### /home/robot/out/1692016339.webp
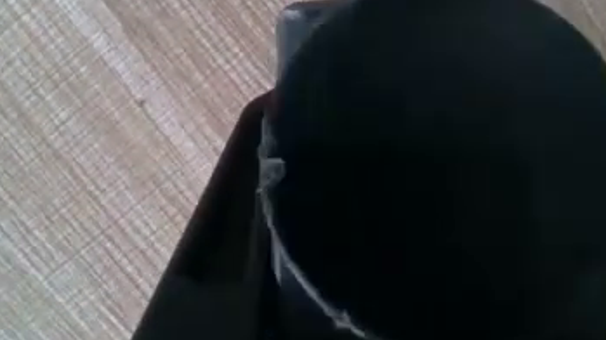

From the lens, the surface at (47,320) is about 20 centimetres away.
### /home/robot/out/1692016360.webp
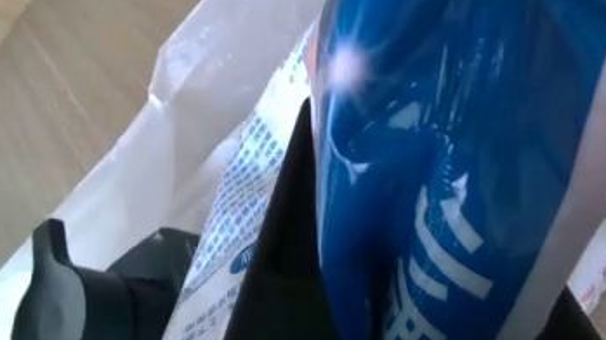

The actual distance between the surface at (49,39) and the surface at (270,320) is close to 48 centimetres.
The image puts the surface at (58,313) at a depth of 15 centimetres.
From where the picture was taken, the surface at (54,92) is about 45 centimetres away.
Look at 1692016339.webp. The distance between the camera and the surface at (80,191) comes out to 19 centimetres.
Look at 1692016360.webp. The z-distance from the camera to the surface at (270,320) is 7 centimetres.
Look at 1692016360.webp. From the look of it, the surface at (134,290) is 16 centimetres from the camera.
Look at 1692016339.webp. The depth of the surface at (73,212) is 19 centimetres.
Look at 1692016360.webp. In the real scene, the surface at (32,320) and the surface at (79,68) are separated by 32 centimetres, point to point.
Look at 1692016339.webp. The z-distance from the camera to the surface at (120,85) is 18 centimetres.
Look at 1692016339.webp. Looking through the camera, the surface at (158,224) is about 19 centimetres away.
